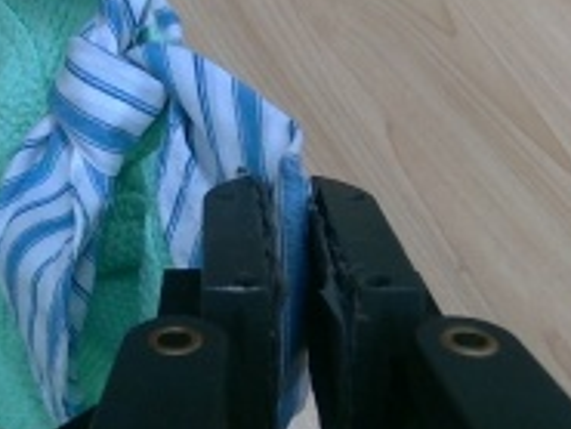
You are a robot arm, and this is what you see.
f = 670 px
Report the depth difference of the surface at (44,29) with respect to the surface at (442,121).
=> Roughly -12.2 centimeters
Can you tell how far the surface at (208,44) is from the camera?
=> Roughly 24.2 centimeters
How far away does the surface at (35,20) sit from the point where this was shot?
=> Roughly 13.2 centimeters
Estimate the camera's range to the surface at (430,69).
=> Roughly 26.0 centimeters
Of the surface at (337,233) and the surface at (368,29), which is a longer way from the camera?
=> The surface at (368,29)
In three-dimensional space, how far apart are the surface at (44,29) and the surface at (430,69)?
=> Roughly 16.6 centimeters
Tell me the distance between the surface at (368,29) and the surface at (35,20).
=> Roughly 15.6 centimeters
